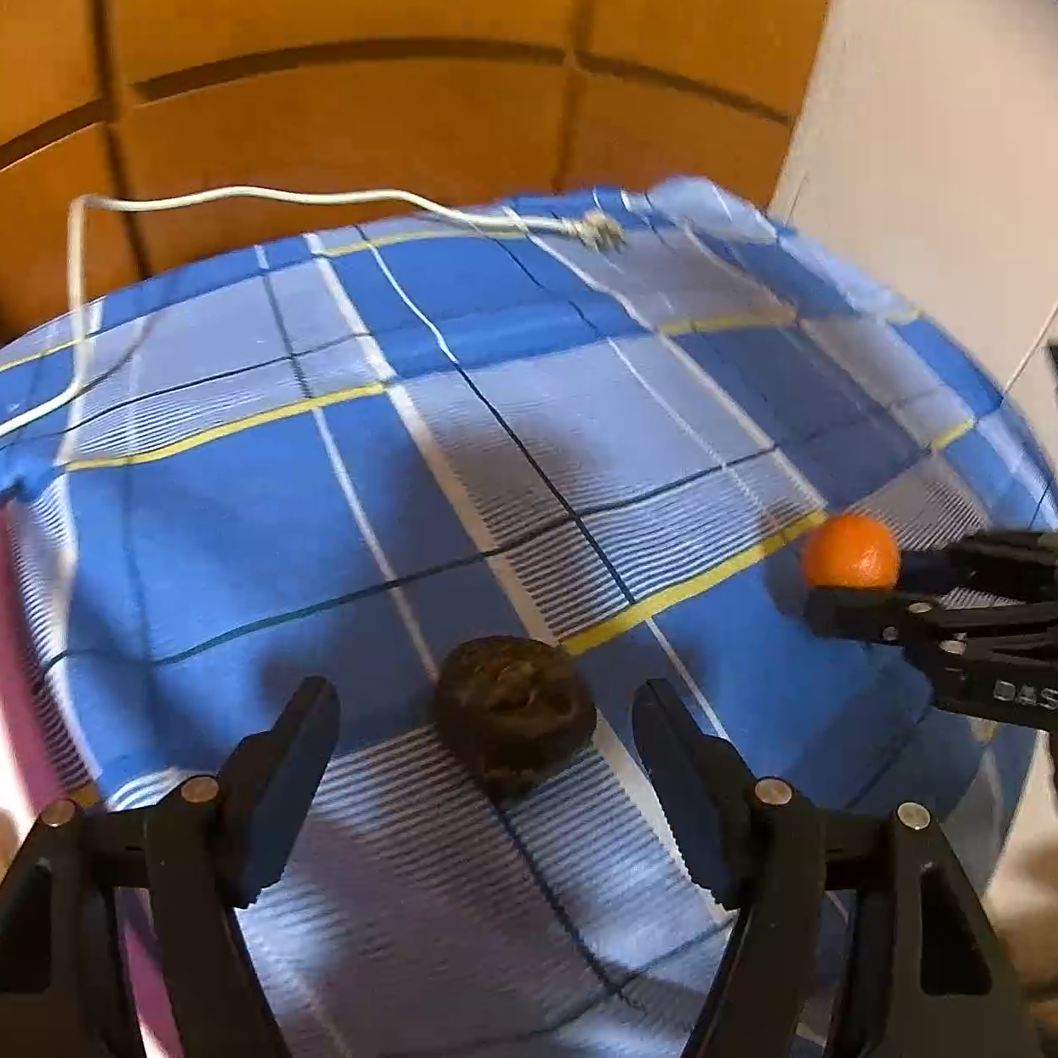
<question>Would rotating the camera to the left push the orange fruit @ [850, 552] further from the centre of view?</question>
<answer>yes</answer>
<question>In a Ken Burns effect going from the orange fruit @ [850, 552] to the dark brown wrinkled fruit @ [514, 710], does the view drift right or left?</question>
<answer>left</answer>
